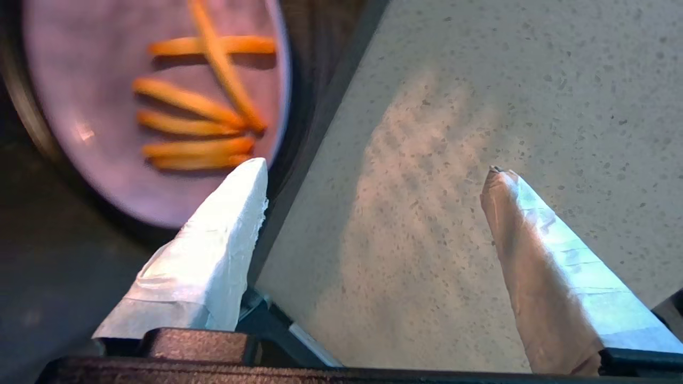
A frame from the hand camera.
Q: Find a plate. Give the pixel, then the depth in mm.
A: [106, 160], 254 mm
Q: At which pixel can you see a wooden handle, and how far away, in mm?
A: Not in the image
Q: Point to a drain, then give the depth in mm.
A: Drain not found
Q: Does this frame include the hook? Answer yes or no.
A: No
